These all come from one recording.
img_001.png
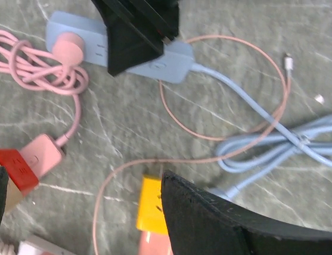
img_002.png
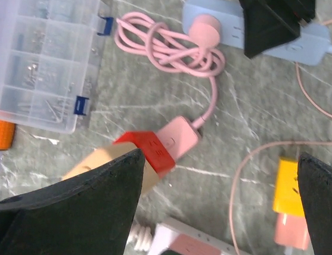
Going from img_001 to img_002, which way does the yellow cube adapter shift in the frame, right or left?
right
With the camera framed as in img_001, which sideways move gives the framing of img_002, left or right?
left
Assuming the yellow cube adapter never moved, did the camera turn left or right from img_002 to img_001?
right
